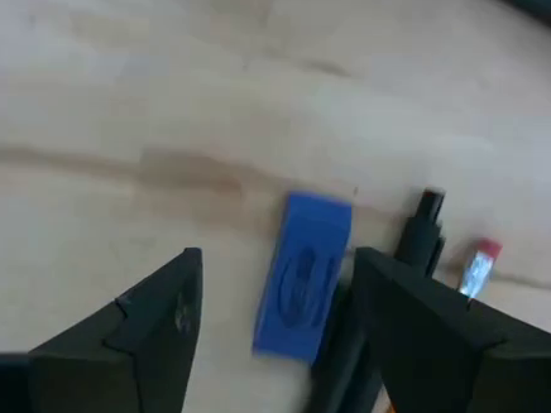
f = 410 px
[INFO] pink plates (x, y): Not found
[INFO] deeper of the spot at pixel (378, 279) and the spot at pixel (13, 153): The spot at pixel (13, 153)
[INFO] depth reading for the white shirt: Not in frame
[INFO] the spot at pixel (393, 277) distance from the small blue eraser at pixel (303, 272): 4.7 centimeters
